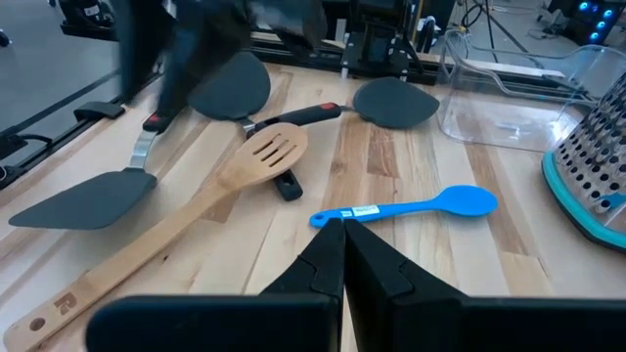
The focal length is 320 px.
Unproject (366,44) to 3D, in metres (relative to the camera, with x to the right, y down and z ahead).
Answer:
(0.095, -0.241, 0.575)

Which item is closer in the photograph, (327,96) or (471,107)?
(471,107)

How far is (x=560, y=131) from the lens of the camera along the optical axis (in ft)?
1.574

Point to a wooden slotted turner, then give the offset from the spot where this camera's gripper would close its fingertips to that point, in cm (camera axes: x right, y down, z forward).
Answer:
(201, 204), offset (-11.6, 0.7, 18.8)

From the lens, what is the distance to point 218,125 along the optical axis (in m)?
0.433

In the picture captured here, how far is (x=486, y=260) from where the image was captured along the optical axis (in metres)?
0.294

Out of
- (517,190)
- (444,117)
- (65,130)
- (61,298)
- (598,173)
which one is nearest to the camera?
(61,298)

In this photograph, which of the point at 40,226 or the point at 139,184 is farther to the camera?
the point at 139,184

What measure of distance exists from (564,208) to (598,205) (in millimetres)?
35

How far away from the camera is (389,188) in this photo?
14.24 inches

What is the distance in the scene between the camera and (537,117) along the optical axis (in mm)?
502

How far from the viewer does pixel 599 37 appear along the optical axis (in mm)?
3702

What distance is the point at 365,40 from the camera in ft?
1.884

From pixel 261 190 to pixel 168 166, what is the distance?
11.4 cm

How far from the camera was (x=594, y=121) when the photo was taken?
1.097ft

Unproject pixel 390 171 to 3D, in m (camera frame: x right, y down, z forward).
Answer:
(0.093, -0.007, 0.385)

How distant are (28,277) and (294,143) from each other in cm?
26.1

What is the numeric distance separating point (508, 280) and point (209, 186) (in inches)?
11.34
